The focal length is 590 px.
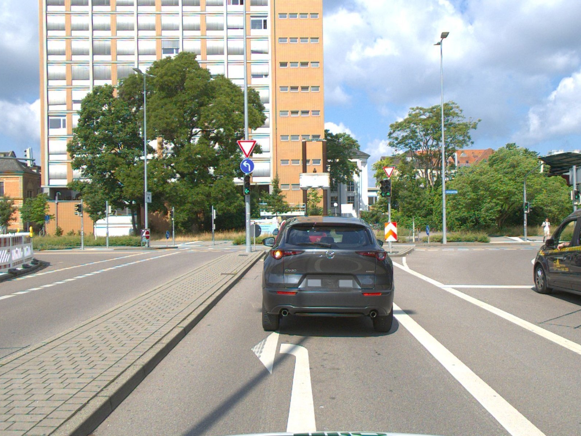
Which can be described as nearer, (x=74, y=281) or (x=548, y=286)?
(x=548, y=286)

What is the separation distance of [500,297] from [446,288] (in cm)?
171

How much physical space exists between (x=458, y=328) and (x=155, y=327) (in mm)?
4147

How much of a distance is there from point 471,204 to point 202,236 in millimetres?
27786

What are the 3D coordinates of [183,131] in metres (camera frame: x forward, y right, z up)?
(62.26, -11.23, 8.71)

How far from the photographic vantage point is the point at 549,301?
11051 mm

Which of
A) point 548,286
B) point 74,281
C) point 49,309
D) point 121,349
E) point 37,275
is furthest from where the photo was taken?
point 37,275

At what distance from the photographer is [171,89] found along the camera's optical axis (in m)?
64.6

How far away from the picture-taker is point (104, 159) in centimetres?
6175

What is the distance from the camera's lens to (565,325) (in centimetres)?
852

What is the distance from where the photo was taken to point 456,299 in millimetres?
11294

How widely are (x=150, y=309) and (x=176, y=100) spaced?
56619 mm

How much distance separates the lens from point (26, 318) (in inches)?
369

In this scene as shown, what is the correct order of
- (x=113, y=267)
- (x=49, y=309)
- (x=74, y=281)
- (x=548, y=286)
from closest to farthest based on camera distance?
(x=49, y=309) < (x=548, y=286) < (x=74, y=281) < (x=113, y=267)

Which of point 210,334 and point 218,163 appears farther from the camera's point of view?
point 218,163

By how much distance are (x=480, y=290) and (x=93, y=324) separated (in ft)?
27.4

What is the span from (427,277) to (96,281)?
868 centimetres

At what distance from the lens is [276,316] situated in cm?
754

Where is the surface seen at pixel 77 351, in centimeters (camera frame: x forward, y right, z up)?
(613, -220, -131)

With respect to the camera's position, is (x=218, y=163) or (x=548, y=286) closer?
(x=548, y=286)

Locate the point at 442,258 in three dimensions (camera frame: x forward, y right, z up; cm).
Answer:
(2282, 595, -150)

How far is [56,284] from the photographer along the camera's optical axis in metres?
15.1

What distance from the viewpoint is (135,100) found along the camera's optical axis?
71.4m
